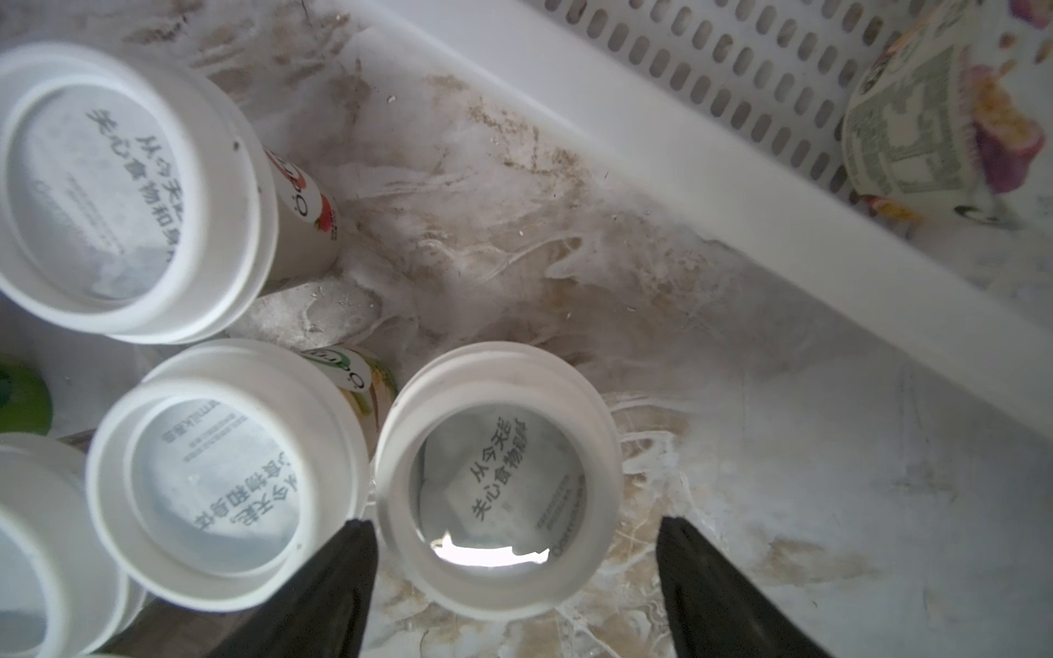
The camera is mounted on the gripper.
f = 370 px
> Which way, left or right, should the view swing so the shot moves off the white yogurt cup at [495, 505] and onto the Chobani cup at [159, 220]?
left
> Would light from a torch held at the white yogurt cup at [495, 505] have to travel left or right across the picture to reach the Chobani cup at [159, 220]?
left
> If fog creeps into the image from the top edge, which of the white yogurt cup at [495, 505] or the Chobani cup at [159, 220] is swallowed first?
the Chobani cup
